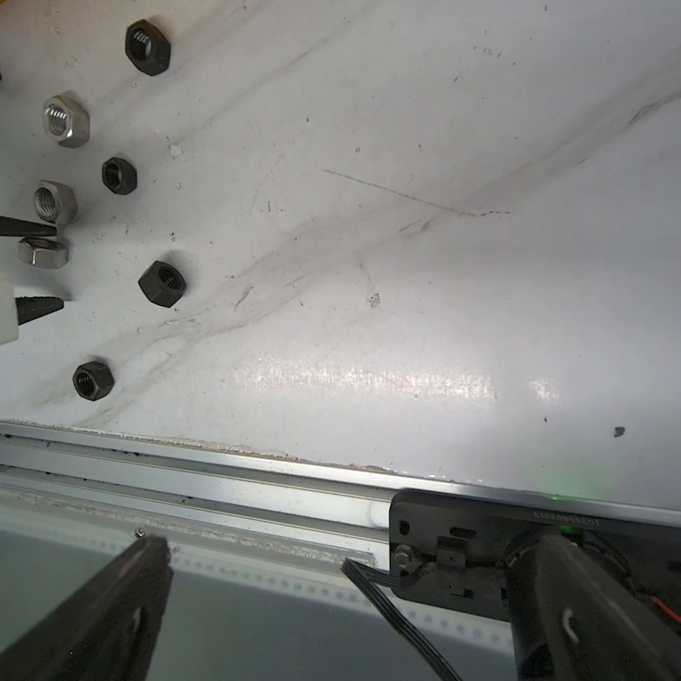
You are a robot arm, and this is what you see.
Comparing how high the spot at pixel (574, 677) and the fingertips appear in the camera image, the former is lower.
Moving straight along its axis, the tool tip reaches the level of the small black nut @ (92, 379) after 168 mm.
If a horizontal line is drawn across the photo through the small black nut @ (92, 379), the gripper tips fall below it.
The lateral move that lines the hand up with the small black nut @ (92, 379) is 188 mm left.
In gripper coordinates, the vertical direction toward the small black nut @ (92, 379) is down.
